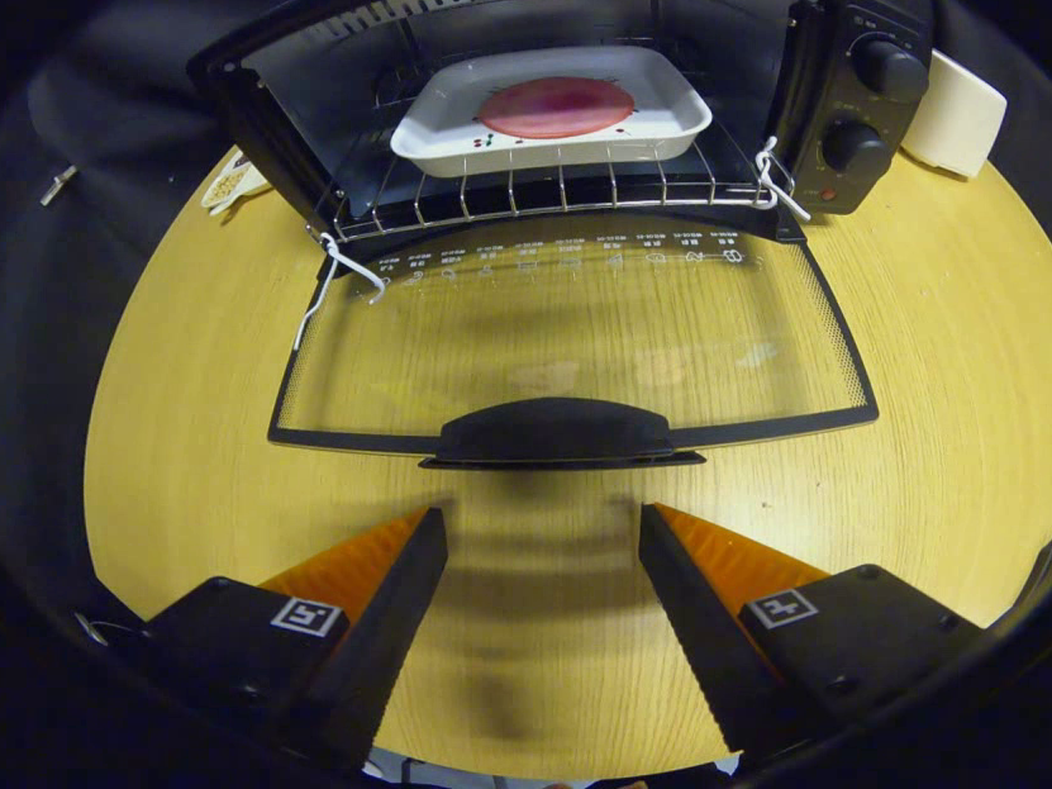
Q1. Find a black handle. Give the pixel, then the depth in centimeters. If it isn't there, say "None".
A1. <558, 431>, 15.8 cm

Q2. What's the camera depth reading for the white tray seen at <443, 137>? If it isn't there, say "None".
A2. From the lens, the white tray seen at <443, 137> is about 18.5 cm away.

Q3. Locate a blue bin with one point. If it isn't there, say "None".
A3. None

